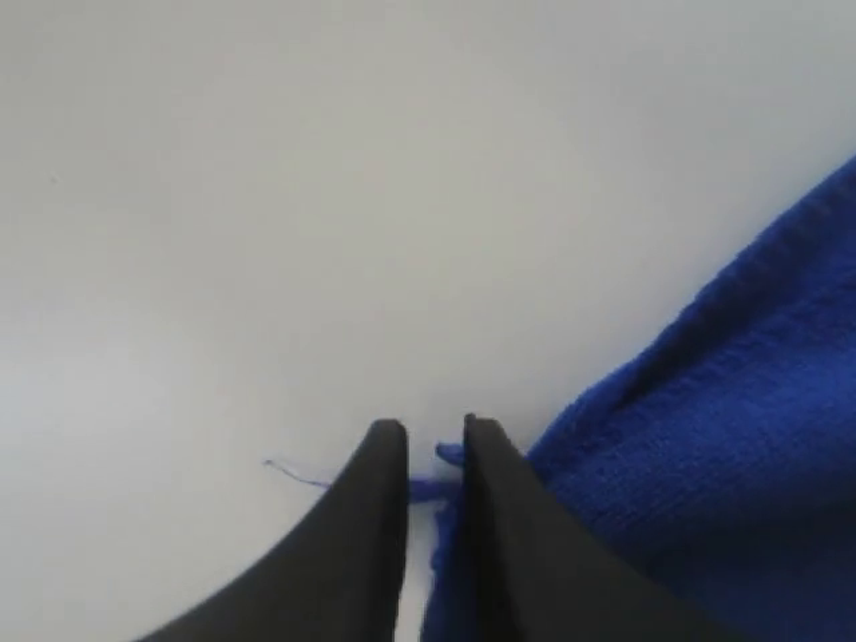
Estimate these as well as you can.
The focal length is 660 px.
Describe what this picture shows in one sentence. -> Two dark gripper fingers are at the edge of a piece of blue fabric lying on a plain, pale surface.
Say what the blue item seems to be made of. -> It seems to be made of soft woven or knitted fabric.
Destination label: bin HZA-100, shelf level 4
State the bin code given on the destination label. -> The bin code is HZA-100.
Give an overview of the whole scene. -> A plain, pale surface fills most of the view, with blue cloth covering the lower right. Two dark, blurry gripper fingers reach up from the bottom edge, near a corner of the cloth. A loose thread sticks out to the left of the fingers.
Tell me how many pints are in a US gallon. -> 8 US pints
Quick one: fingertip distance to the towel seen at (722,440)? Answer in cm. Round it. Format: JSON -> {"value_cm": 5}
